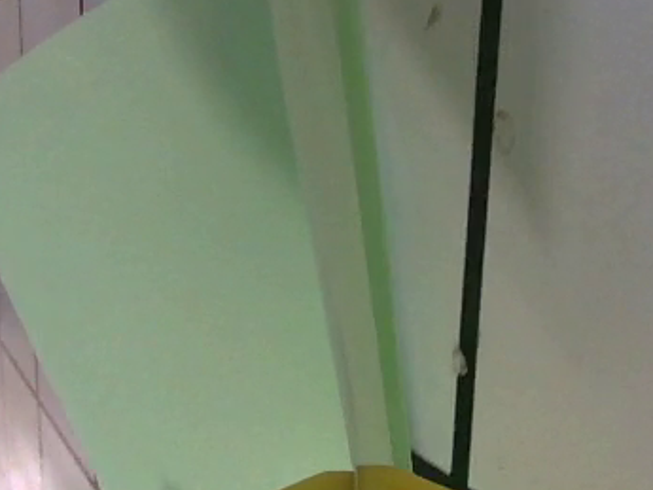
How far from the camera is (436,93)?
11.2cm

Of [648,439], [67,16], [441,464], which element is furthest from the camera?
[67,16]

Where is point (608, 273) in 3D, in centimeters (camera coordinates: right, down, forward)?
(3.4, 0.3, 9.0)

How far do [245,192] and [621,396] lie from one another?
7.0cm

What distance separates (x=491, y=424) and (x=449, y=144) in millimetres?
42

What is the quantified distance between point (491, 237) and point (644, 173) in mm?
26

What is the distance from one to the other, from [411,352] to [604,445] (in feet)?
0.123

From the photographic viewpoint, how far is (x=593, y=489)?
94mm

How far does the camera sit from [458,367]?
113 millimetres

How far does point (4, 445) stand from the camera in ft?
1.597

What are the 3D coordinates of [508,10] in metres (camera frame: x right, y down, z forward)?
(0.024, -0.031, 0.099)

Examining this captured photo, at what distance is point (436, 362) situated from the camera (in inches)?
4.65

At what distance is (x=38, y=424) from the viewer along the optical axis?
1.268ft

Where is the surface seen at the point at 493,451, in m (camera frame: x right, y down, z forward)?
(0.024, 0.030, 0.109)

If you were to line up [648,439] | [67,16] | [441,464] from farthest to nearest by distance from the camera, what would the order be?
[67,16]
[441,464]
[648,439]

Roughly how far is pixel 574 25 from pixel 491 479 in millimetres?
65

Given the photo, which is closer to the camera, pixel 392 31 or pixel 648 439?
pixel 648 439

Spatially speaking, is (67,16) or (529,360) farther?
(67,16)

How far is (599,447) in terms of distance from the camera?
3.67 inches

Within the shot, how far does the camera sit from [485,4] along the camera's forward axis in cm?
10.2

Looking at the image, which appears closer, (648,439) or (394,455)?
(648,439)

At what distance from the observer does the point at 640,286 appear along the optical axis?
0.086 metres

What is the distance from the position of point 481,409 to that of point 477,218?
0.028 meters
